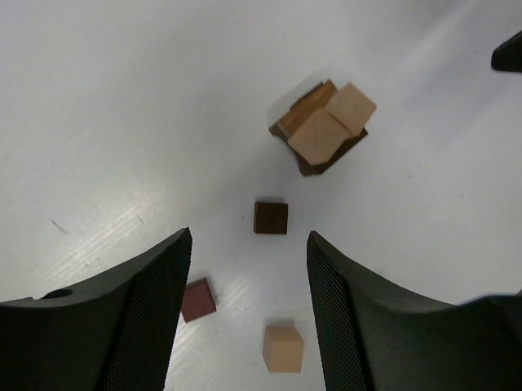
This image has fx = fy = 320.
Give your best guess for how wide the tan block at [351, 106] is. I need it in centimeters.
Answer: 3
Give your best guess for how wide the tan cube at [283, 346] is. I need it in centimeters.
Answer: 4
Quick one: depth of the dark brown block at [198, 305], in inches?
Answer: 11
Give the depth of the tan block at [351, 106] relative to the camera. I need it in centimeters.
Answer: 25
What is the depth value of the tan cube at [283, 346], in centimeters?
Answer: 28
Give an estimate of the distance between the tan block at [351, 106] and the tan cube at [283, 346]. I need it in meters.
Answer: 0.21
